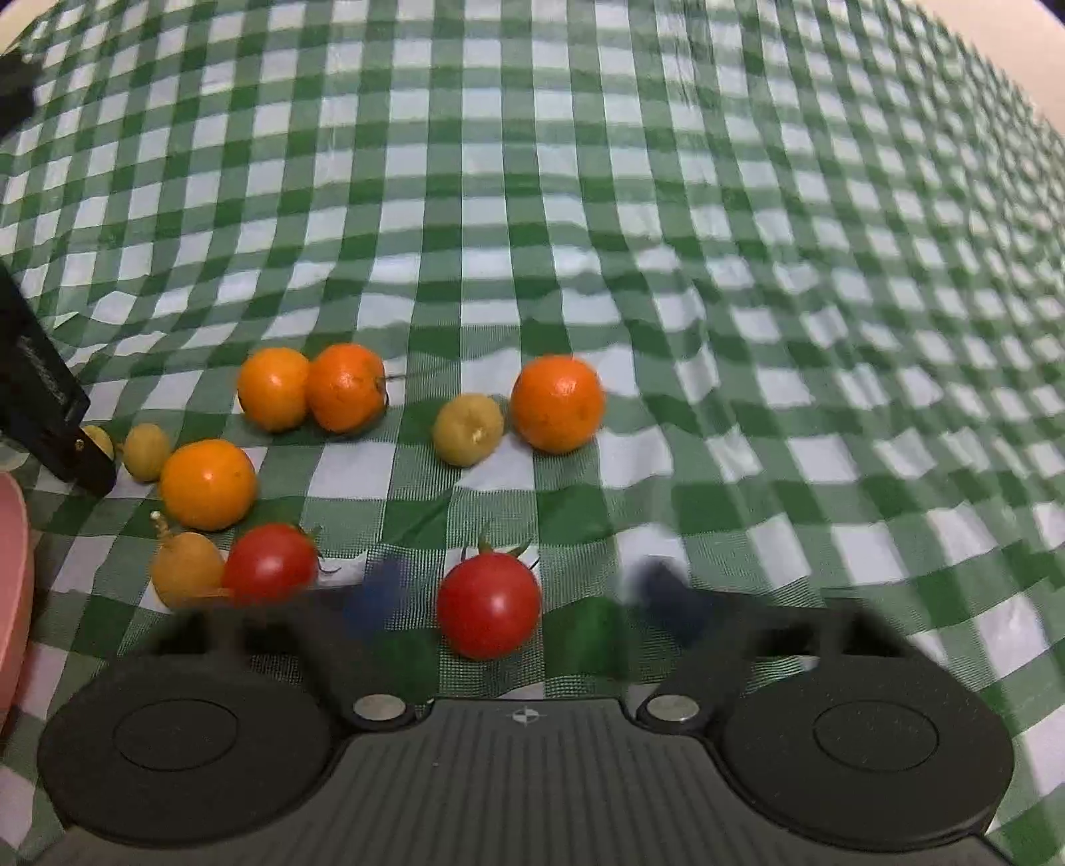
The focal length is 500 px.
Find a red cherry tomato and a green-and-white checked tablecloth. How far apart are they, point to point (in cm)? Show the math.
Red cherry tomato: pixel (490, 605), depth ≈ 12.3 cm
Green-and-white checked tablecloth: pixel (600, 200), depth ≈ 34.5 cm
Offset across the image ≈ 23.7 cm
Depth offset = 34.5 - 12.3 = 22.2 cm
Straight-line distance = √(offset across the image² + depth offset²) = √(23.7² + 22.2²) = 32.5 cm
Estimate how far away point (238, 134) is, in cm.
30.5
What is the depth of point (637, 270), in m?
0.311
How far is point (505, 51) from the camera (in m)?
0.331
